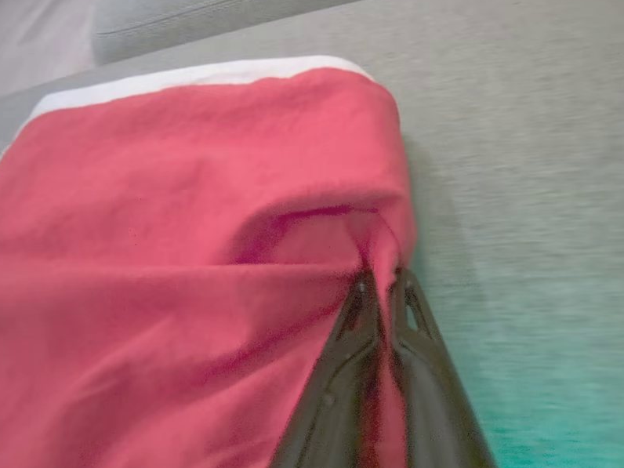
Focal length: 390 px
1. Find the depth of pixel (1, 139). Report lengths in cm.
Somewhere near 28.8 centimetres.
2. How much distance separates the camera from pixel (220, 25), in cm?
I'd say 40.4 centimetres.
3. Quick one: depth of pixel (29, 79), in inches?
It's 57.0 inches away.
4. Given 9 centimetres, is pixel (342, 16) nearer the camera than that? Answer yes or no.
no
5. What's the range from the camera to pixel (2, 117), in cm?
Maybe 31.2 centimetres.
